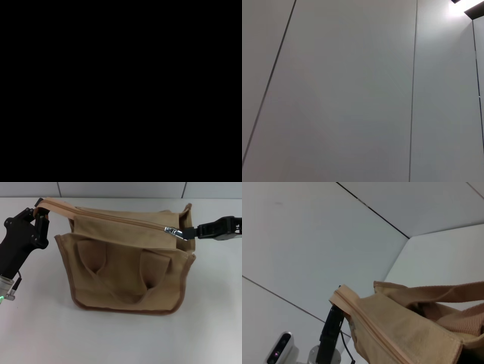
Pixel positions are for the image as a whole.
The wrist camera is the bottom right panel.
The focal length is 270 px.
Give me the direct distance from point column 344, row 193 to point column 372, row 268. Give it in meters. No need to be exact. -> 0.26 m
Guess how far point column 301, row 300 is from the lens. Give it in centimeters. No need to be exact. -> 84 cm
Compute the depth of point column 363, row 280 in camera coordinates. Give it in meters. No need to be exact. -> 0.91 m
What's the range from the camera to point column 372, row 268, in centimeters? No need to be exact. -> 91 cm
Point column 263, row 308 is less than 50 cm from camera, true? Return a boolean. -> False
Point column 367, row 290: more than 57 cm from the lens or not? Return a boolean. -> True
